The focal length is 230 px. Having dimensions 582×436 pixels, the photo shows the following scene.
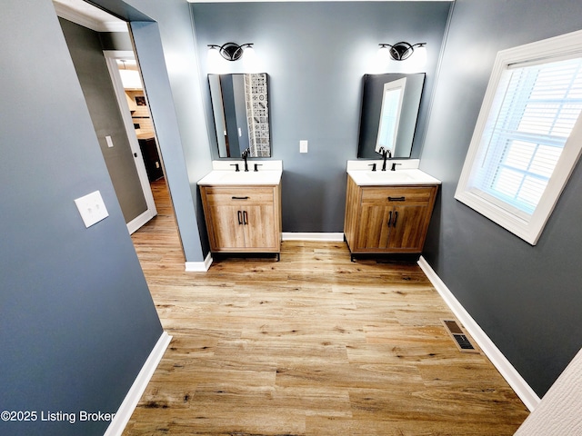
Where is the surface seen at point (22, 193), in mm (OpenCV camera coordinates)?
(-889, -83, 750)

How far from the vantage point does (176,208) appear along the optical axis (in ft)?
6.93

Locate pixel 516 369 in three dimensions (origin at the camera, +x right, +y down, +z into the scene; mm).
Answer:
(1343, 904, 1353)

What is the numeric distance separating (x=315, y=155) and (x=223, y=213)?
116cm

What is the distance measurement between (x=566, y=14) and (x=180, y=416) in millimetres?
2867

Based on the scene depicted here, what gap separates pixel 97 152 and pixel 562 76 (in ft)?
7.65

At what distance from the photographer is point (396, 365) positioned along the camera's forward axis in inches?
58.3

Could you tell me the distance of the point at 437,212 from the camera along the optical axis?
2.12 meters

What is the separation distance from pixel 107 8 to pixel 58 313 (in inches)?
65.1

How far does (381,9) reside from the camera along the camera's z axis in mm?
1989

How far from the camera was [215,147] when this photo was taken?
2.47 meters

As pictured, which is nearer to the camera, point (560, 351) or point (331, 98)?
point (560, 351)

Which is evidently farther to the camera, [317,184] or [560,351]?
[317,184]

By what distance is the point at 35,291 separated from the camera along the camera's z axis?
2.62ft

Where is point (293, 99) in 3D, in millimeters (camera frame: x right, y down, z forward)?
(23, -1195, 2281)

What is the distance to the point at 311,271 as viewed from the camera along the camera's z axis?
2.35 metres

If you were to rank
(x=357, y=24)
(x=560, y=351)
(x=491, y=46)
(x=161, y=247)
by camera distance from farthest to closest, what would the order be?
(x=161, y=247)
(x=357, y=24)
(x=491, y=46)
(x=560, y=351)

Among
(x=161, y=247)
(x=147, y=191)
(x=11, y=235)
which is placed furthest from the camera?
(x=147, y=191)

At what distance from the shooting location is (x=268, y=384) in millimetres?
1386

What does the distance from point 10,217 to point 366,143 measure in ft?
8.29

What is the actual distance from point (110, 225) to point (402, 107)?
257cm

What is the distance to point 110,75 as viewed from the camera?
268cm

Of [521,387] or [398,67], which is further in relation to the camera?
[398,67]
